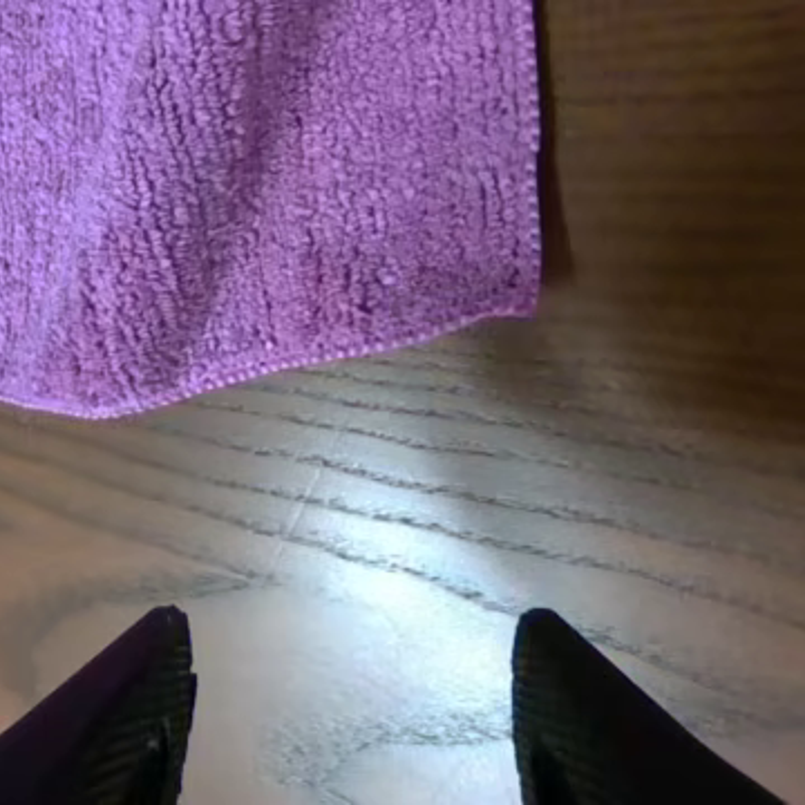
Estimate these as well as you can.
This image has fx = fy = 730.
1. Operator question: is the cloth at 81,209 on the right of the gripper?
No.
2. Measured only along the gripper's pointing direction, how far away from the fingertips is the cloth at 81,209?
0.091 m in the pointing direction.
